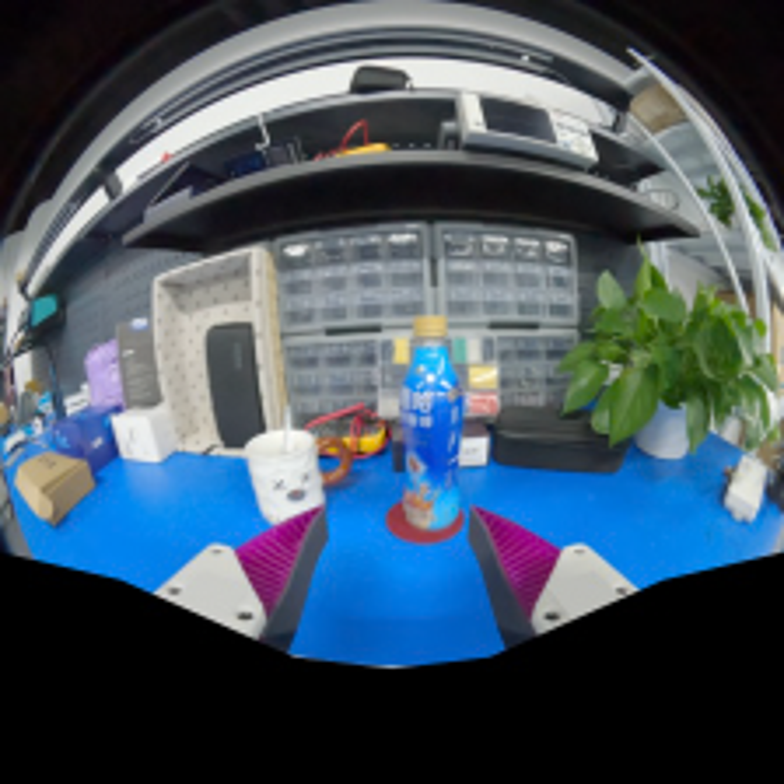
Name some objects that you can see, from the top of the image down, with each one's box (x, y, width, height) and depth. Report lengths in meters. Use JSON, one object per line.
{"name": "clear plastic drawer cabinet", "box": [434, 224, 144, 102], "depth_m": 0.494}
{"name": "clear plastic drawer cabinet", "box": [273, 224, 157, 108], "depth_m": 0.498}
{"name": "blue plastic bottle", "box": [399, 315, 63, 217], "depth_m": 0.264}
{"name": "black case", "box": [206, 322, 60, 126], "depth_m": 0.468}
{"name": "small white box", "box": [112, 402, 66, 60], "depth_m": 0.428}
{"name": "black case", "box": [494, 406, 136, 66], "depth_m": 0.395}
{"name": "small white box", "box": [458, 420, 32, 46], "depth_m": 0.429}
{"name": "white mug", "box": [245, 430, 109, 95], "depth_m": 0.291}
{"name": "red round coaster", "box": [385, 500, 81, 42], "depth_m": 0.323}

